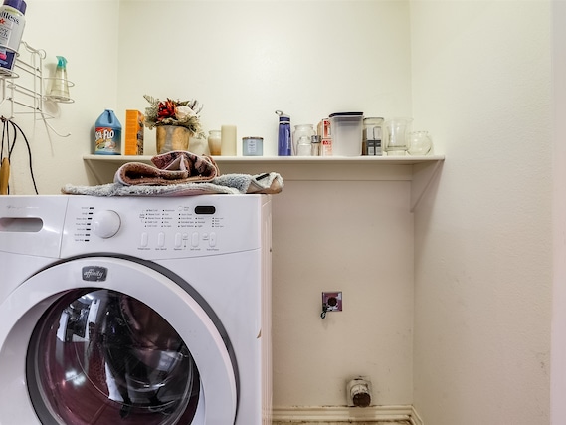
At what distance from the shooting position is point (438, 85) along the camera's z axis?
3.76ft

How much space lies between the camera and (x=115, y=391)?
726 mm

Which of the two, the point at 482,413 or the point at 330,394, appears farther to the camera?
the point at 330,394

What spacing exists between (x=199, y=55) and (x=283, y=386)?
1.67m

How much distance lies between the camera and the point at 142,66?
1.38 meters

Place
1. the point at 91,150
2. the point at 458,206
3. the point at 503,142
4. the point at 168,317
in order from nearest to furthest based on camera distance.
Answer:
the point at 168,317
the point at 503,142
the point at 458,206
the point at 91,150

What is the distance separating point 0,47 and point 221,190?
0.70m

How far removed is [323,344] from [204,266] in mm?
989

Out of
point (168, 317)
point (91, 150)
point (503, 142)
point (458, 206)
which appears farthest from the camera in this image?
point (91, 150)

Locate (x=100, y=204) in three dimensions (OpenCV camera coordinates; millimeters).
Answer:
(-419, -18, 641)

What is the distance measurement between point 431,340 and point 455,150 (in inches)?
31.1

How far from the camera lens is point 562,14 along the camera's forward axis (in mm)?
601

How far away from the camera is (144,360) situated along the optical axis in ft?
2.37

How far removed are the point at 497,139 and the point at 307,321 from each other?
3.44 ft

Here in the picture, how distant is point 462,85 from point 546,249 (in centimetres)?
62

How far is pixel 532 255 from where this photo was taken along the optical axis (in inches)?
28.3

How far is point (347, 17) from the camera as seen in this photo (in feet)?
4.56

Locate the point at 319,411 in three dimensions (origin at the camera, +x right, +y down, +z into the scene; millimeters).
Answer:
(175, 950, 1348)

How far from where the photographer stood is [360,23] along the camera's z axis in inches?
54.7

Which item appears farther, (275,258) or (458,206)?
(275,258)

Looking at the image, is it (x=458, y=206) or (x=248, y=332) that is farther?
(x=458, y=206)

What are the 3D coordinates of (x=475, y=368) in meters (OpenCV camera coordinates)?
(0.62, 0.50, 0.92)

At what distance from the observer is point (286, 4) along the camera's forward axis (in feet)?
4.56
